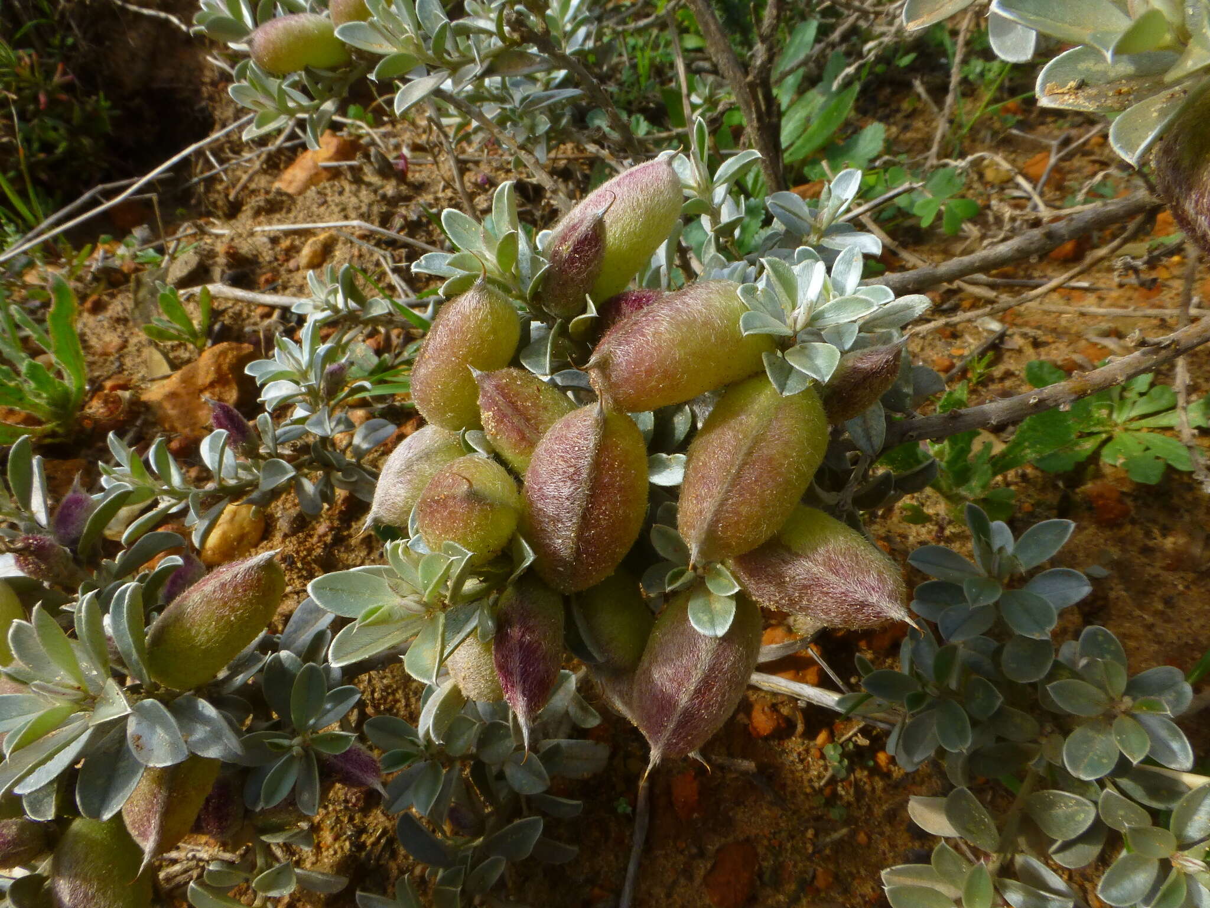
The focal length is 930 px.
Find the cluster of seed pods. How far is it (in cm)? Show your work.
Location: (608, 480)
Edge pixels: (549, 237), (724, 717)
Apparent size = √((724 − 549)² + (717 − 237)²) = 511 px
True size ≈ 6.9 cm
Depth = focal length × true size / apparent size = 930 × 6.9 / 511 = 12.6 cm
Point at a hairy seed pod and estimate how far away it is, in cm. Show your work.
Location: (585, 496)
Edge pixels: (565, 591), (601, 407)
Apparent size = √((601 − 565)² + (591 − 407)²) = 187 px
True size ≈ 2.5 cm
Depth = focal length × true size / apparent size = 930 × 2.5 / 187 = 12.4 cm
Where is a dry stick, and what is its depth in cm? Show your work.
Location: (1021, 246)
Edge pixels: (867, 282), (1157, 200)
Apparent size = √((1157 − 867)² + (282 − 200)²) = 301 px
True size ≈ 5.4 cm
Depth = focal length × true size / apparent size = 930 × 5.4 / 301 = 16.7 cm
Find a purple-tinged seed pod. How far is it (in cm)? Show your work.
Location: (824, 573)
Edge pixels: (729, 561), (904, 597)
Apparent size = √((904 − 729)² + (597 − 561)²) = 179 px
True size ≈ 2.4 cm
Depth = focal length × true size / apparent size = 930 × 2.4 / 179 = 12.5 cm
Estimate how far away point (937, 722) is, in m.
0.15
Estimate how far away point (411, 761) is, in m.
0.16
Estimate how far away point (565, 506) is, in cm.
12.0
